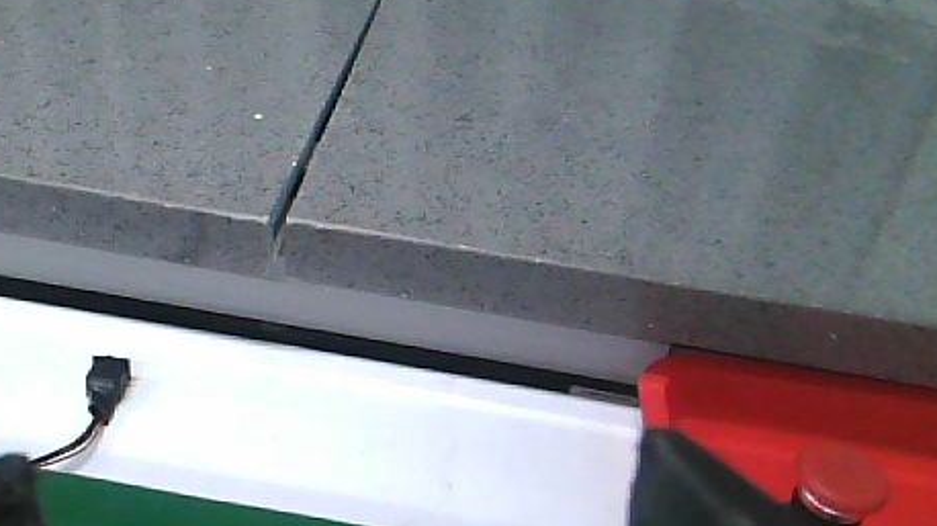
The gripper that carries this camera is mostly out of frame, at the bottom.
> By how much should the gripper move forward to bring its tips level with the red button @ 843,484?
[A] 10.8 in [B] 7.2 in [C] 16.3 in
[A] 10.8 in
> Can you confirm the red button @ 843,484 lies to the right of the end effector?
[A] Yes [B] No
[A] Yes
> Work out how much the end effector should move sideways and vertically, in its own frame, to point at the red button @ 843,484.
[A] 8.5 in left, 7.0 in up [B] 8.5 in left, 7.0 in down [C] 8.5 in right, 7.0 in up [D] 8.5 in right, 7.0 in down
[D] 8.5 in right, 7.0 in down
